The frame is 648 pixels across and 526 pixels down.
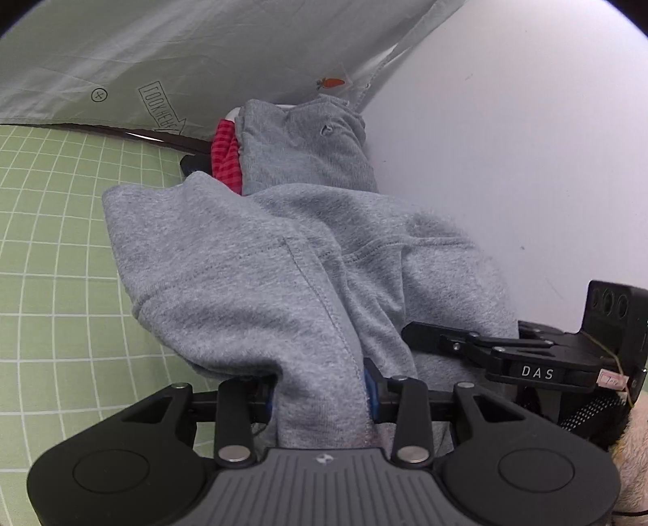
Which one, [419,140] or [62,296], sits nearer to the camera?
[62,296]

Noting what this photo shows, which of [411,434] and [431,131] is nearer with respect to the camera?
[411,434]

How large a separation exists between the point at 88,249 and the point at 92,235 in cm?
2.3

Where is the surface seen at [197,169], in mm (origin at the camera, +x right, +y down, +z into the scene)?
(-201, -202, 425)

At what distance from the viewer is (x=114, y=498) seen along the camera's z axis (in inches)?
1.49

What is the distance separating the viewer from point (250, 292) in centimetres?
10.8

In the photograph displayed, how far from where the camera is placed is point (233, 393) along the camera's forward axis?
0.088 m

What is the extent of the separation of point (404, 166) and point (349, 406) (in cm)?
46.8

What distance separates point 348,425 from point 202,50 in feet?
1.716

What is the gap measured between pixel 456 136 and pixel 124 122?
0.556 m

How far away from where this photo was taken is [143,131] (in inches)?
16.65

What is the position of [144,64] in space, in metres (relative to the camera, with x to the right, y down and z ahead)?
(-0.275, -0.356, 0.301)

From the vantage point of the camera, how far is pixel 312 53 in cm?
41.4

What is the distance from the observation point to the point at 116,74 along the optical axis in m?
0.289

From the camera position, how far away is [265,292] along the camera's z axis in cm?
11.0

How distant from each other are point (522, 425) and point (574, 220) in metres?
0.379

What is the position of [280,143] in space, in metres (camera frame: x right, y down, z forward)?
(-0.062, -0.220, 0.397)

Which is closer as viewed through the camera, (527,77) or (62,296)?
(62,296)

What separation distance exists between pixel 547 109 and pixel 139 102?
639mm

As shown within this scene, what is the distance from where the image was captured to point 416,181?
17.87 inches

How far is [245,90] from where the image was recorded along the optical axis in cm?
43.6

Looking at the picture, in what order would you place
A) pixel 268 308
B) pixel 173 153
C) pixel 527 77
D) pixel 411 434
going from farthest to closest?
pixel 173 153
pixel 527 77
pixel 268 308
pixel 411 434

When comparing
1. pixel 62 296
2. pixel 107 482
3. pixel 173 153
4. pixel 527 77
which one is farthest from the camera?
pixel 173 153
